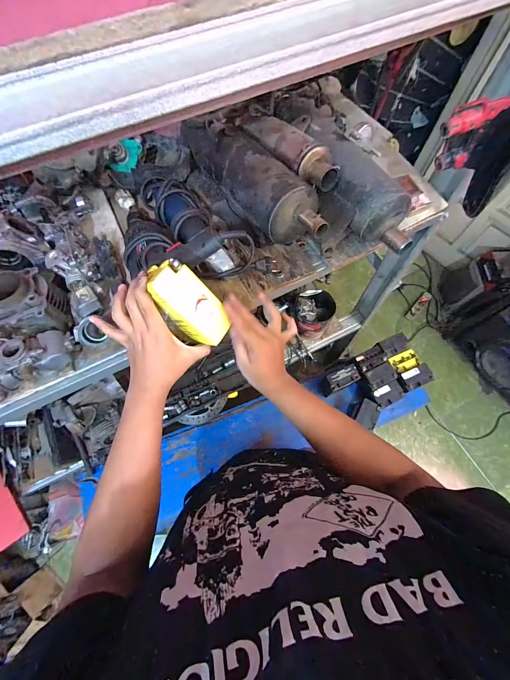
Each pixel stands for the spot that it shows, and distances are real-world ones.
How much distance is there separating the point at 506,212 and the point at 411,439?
3.918 feet

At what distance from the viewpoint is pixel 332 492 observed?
1.090ft

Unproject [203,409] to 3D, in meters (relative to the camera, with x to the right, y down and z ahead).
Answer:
(-0.187, 0.255, 1.031)

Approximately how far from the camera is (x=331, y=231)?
1.881 feet

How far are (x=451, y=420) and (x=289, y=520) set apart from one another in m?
1.569

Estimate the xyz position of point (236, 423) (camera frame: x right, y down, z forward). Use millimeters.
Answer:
(-71, 312, 1055)

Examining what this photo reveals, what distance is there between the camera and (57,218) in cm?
59.3

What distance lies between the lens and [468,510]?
13.62 inches

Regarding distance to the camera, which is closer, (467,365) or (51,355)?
(51,355)

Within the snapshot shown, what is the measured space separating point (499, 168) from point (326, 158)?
26.9 centimetres

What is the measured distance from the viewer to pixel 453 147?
39.5cm

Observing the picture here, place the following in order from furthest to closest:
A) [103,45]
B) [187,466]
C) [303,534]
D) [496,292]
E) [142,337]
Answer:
[496,292]
[187,466]
[142,337]
[303,534]
[103,45]

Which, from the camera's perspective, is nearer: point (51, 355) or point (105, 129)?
point (105, 129)

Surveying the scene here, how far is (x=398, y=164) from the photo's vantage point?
26.31 inches

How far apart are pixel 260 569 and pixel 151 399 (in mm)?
251

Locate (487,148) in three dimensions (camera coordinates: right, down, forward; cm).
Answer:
(32.5, -26.7, 39.5)

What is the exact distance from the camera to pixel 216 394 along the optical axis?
1034mm

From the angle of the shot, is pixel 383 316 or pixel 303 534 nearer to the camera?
pixel 303 534

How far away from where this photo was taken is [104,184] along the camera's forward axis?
666mm

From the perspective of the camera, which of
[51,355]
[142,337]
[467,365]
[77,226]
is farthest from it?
[467,365]

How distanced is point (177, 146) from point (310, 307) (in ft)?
2.017

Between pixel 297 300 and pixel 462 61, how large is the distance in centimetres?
138.1

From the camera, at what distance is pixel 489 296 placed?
1403 mm
